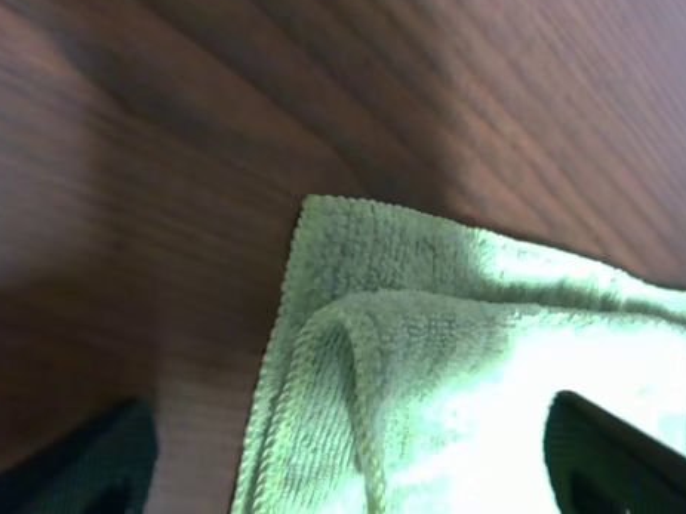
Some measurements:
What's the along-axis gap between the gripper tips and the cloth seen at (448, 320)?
About 3.0cm
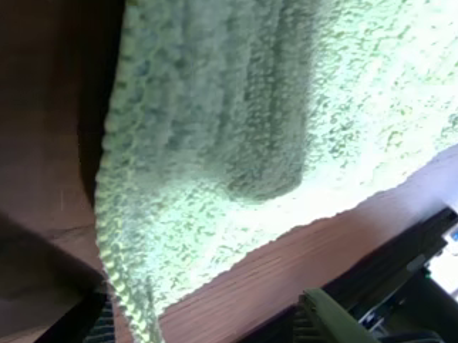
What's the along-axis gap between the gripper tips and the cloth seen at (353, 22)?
About 1.3cm
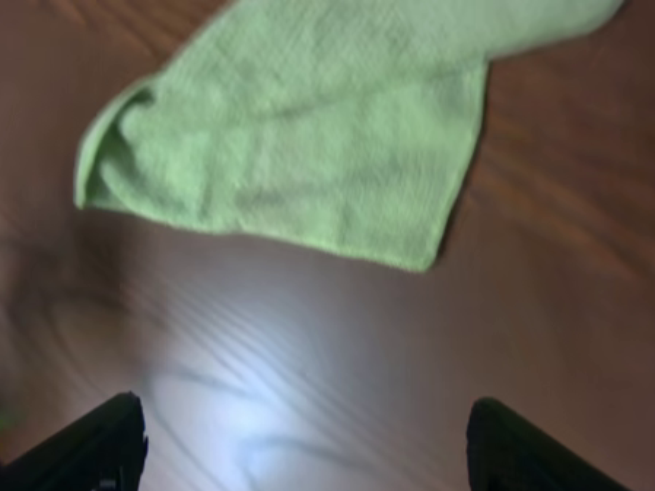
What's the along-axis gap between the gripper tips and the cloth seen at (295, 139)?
About 25.5cm
